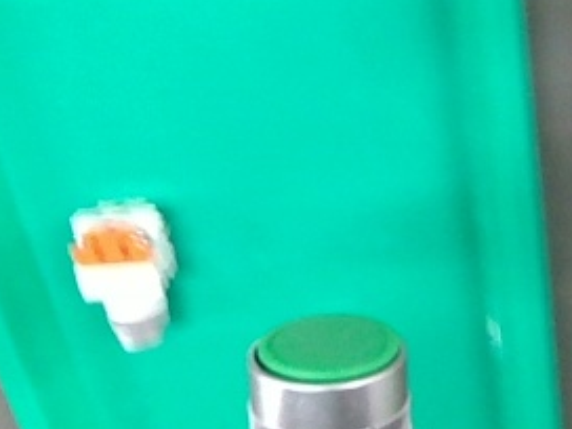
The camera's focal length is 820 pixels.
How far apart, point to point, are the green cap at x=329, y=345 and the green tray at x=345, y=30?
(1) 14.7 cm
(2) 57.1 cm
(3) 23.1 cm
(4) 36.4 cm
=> 3
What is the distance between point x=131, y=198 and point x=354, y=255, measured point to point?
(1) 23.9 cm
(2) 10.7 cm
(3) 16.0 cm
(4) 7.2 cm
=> 2
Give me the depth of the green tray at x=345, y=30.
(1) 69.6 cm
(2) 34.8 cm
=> 2
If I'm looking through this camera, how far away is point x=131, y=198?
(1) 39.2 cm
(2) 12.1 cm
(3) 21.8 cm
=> 1
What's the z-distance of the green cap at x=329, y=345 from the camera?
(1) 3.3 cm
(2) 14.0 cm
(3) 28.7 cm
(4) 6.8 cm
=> 2
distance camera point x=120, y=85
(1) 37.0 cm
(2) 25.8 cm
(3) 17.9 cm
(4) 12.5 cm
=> 1
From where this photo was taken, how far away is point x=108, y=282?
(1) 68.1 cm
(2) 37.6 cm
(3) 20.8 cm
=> 2
